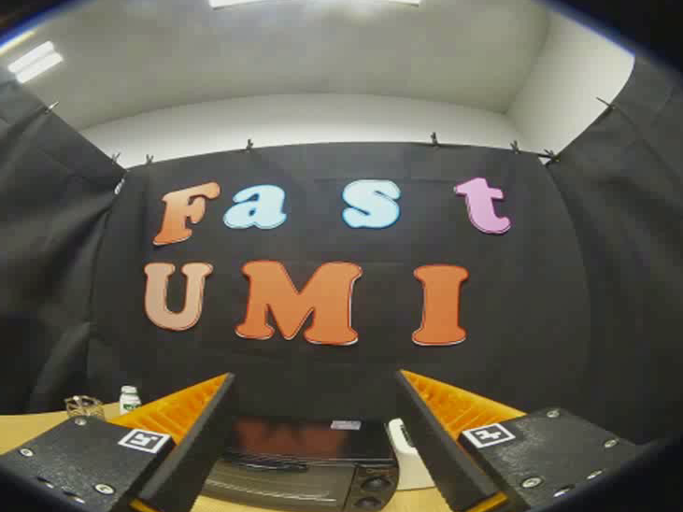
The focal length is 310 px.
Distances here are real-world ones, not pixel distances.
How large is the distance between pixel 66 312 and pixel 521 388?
162.8 centimetres

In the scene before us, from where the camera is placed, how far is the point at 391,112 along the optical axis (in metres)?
2.292

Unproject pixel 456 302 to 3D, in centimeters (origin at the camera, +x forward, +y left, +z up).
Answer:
(86.0, -34.6, -15.4)

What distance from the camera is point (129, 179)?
1104 mm

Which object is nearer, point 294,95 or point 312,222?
point 312,222

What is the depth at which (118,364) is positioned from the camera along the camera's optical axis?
2.735ft

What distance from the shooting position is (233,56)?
181.6cm

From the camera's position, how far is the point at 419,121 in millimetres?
2267

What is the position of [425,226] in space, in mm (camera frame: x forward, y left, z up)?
(950, -270, 109)

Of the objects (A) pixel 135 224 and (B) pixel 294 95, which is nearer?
(A) pixel 135 224

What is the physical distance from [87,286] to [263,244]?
770 millimetres

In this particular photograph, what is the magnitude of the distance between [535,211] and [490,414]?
3.700ft

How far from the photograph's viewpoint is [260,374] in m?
0.821

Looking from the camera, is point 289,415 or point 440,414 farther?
point 289,415

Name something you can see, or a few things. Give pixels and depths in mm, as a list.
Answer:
- toaster oven (301,474): 312 mm

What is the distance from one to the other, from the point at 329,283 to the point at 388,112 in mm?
2076

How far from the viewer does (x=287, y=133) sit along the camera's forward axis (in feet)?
6.975

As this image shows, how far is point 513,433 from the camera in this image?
68mm
